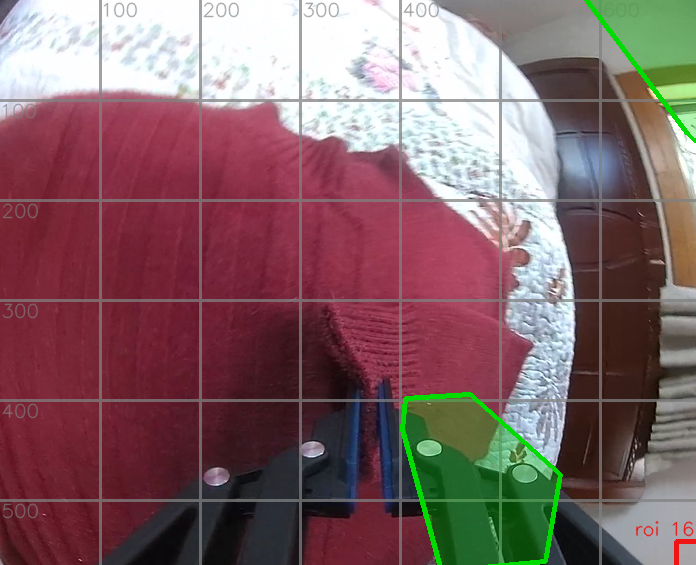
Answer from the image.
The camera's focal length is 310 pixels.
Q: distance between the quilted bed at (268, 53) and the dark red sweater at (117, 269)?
0.278 m
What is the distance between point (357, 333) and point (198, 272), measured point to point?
0.071 m
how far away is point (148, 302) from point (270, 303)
0.048 m
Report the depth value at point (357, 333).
0.134 m
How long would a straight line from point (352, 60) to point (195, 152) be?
0.509 m
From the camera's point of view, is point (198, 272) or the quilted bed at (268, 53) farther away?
the quilted bed at (268, 53)
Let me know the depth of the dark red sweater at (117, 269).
0.087 m
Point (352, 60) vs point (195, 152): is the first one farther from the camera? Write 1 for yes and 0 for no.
1
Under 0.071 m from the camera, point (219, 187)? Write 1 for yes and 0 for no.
0
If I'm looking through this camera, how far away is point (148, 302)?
0.092 m
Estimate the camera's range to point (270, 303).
0.119 m
